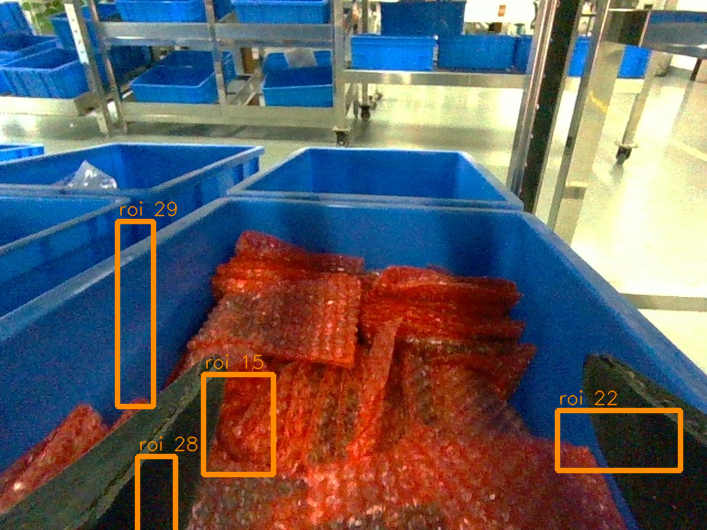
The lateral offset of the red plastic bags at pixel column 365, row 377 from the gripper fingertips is 0.9 cm left.
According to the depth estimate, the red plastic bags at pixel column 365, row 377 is 32.5 cm from the camera.
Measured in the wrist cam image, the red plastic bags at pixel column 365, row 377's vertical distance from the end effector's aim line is 15.8 cm down.
